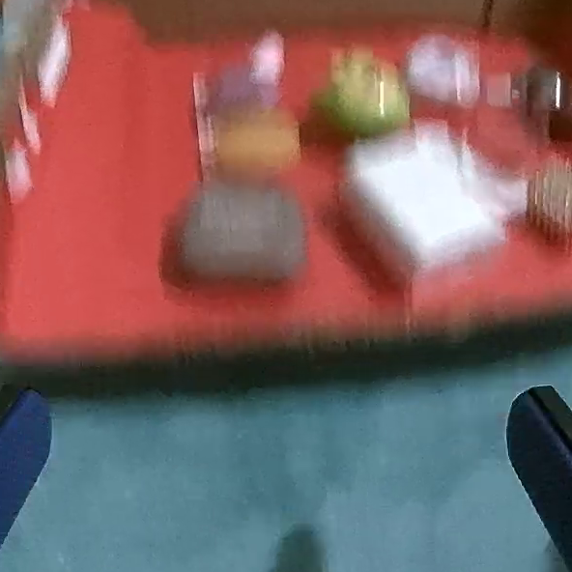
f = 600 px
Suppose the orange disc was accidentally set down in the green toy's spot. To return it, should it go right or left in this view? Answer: left
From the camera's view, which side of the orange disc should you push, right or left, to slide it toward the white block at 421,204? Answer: left
